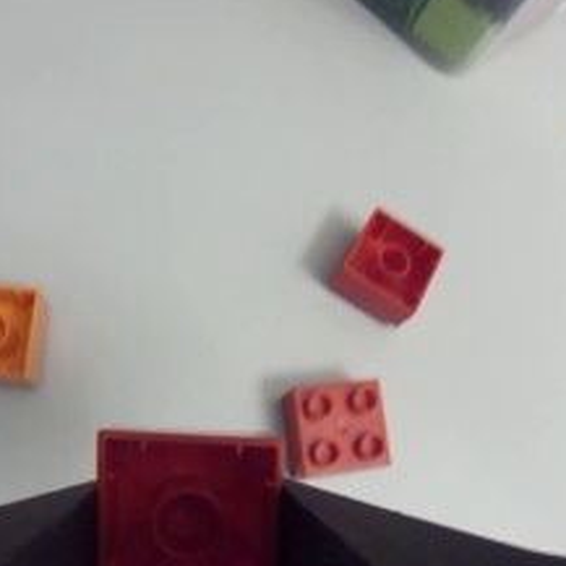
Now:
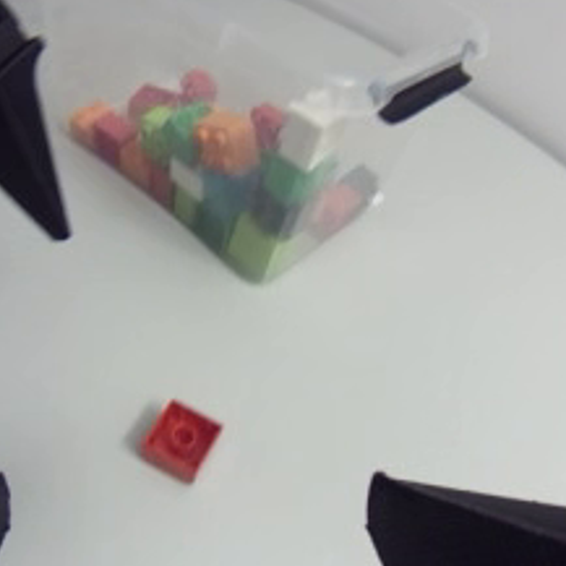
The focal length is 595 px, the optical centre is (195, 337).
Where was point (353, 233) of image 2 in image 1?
[542, 34]
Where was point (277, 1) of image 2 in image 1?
out of view
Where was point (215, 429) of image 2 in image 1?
[434, 254]
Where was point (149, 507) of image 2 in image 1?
[342, 354]
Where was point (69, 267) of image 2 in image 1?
[209, 31]
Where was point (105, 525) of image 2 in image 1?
[283, 381]
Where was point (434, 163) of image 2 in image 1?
out of view
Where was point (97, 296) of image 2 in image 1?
[252, 68]
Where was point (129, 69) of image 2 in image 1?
out of view
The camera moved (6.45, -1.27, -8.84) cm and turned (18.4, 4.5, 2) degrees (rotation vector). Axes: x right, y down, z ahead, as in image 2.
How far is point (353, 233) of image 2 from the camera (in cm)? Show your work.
Match in image 1: (542, 34)
Lens distortion: too large to triangulate
Estimated depth ≈ 43.6 cm
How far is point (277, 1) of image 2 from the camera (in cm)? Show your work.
Match in image 1: out of view, so can't triangulate
Estimated depth ≈ 40.8 cm
